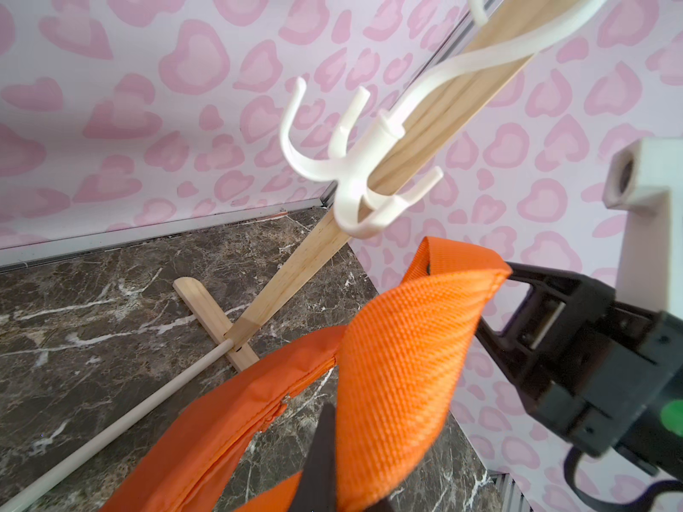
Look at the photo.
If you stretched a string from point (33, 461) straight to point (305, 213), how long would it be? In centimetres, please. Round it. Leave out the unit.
52
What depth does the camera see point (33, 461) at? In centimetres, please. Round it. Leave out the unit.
26
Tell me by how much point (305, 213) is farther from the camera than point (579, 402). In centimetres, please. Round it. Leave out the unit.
53
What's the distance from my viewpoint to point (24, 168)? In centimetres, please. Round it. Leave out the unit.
28
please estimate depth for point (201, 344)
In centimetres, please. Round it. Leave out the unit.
39
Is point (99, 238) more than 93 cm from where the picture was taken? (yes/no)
No.
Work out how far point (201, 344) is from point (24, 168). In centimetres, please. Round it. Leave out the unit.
26
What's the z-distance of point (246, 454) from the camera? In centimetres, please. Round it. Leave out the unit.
36
